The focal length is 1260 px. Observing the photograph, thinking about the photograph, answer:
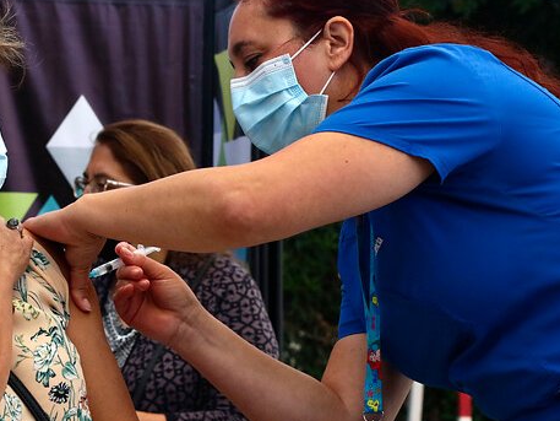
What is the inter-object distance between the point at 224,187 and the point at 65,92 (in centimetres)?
276

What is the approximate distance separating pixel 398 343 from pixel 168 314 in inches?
16.0

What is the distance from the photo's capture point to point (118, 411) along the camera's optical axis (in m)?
2.00

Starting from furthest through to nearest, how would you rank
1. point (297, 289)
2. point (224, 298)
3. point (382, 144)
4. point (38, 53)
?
point (297, 289) > point (38, 53) > point (224, 298) > point (382, 144)

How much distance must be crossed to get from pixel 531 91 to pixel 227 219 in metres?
0.44

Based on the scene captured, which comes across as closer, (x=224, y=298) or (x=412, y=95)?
(x=412, y=95)

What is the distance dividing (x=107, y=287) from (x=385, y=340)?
1363 millimetres

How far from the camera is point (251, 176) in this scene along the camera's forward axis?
160cm

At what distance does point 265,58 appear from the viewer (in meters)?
2.01

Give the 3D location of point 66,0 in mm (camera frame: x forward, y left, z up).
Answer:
(4250, 724, 713)

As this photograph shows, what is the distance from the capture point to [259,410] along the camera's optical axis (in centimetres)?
204

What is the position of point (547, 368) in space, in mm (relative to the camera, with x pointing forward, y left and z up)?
(1617, -336, -200)

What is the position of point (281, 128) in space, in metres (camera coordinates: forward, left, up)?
(2.08, 0.00, 0.13)

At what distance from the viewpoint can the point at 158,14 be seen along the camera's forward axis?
4302 mm

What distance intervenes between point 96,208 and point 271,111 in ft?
1.34

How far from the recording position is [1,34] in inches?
79.8

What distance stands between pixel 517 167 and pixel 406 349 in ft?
1.12

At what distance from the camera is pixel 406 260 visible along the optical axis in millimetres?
1722

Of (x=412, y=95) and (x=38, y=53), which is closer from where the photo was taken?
(x=412, y=95)

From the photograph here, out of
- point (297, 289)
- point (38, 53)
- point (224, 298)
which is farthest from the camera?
point (297, 289)

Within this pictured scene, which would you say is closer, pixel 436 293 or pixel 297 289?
pixel 436 293

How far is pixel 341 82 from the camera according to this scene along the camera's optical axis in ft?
6.53

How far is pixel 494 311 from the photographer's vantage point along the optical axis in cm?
164
